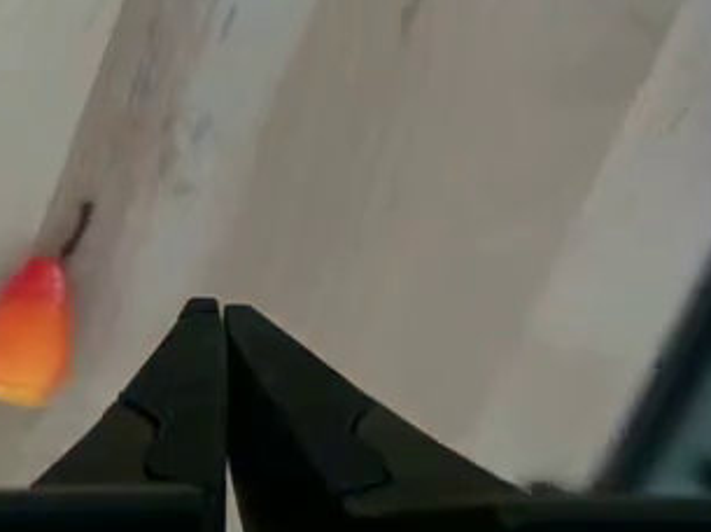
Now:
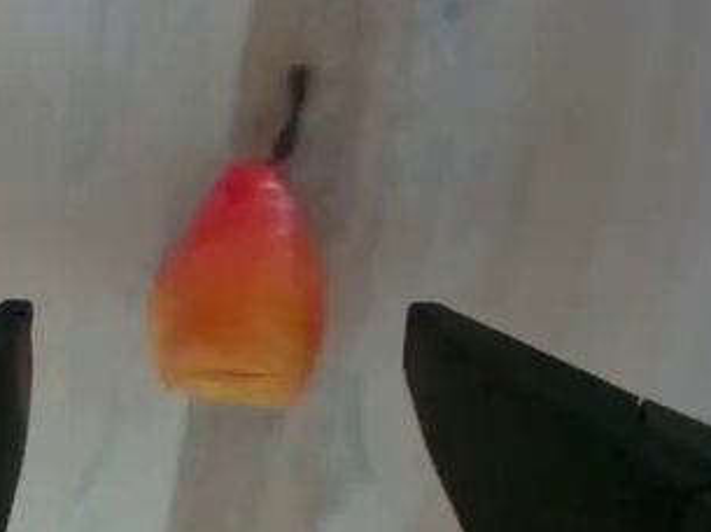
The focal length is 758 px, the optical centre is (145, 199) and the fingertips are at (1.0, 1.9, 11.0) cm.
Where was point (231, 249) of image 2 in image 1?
[22, 308]
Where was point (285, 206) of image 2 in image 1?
[61, 286]
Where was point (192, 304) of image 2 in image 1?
out of view
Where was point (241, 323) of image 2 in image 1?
[19, 352]
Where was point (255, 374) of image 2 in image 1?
[22, 386]
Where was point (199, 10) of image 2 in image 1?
[34, 156]
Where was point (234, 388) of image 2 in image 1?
[9, 392]
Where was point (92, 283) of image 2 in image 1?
out of view
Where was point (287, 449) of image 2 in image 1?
[38, 440]
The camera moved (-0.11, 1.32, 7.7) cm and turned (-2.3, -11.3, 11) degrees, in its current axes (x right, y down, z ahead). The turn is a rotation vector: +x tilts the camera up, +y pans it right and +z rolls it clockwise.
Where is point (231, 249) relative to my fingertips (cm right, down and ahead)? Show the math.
Match in image 1: (22, 308)
Lens distortion: small
Without the rotation = (22, 308) rotated by (2.3, 11.3, -11) degrees = (192, 283)
Disparity in x = 192 - 231 = -39 px
Pixels from centre = 192 - 145 = 47 px
Depth = (focal length × move right - pixels from centre × move ahead) / disparity = (758 × (-0.11) - 47 × 7.7) / (-39) = (-83.38 - 361.9) / (-39) = -445.28 / (-39) = 11.4 cm
Right of the camera = (x - centre x) × depth / focal length = (231 - 145) × 11.4 / 758 = 1.3 cm
Down from the camera = (y - centre y) × depth / focal length = (249 - 199) × 11.4 / 758 = 0.8 cm
Offset = (right, down, depth) - fingertips = (1.3, 0.8, 11.4) - (1.0, 1.9, 11.0) = (0.3, -1.1, 0.4) cm
Would the fingertips close on that exact spot? maybe
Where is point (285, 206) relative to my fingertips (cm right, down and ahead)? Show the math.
Match in image 1: (61, 286)
Lens distortion: small
Without the rotation = (61, 286) rotated by (2.3, 11.3, -11) degrees = (225, 255)
Disparity in x = 225 - 285 = -60 px
Pixels from centre = 225 - 145 = 80 px
Depth = (focal length × move right - pixels from centre × move ahead) / disparity = (758 × (-0.11) - 80 × 7.7) / (-60) = (-83.38 - 616) / (-60) = -699.38 / (-60) = 11.7 cm
Right of the camera = (x - centre x) × depth / focal length = (285 - 145) × 11.7 / 758 = 2.2 cm
Down from the camera = (y - centre y) × depth / focal length = (206 - 199) × 11.7 / 758 = 0.1 cm
Offset = (right, down, depth) - fingertips = (2.2, 0.1, 11.7) - (1.0, 1.9, 11.0) = (1.2, -1.8, 0.7) cm
Would the fingertips close on that exact spot? maybe
